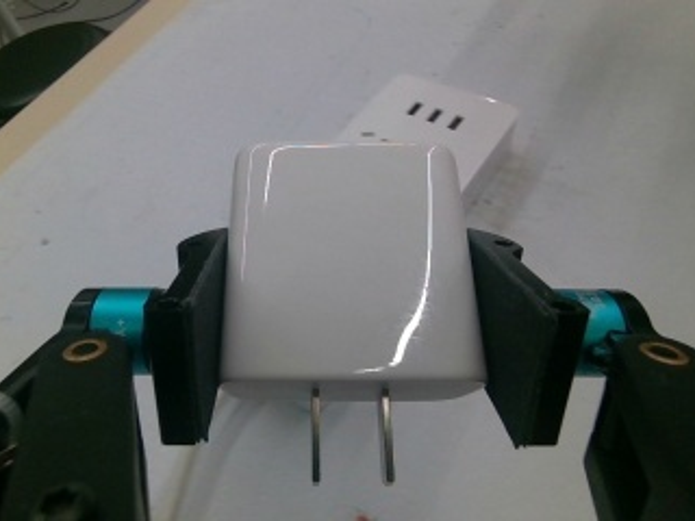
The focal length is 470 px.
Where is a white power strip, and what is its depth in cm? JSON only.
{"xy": [422, 113], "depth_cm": 29.4}
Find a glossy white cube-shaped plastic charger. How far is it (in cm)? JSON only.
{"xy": [350, 309], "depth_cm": 8.7}
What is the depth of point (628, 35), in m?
0.352
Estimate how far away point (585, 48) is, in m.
0.352
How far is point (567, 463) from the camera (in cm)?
20.0
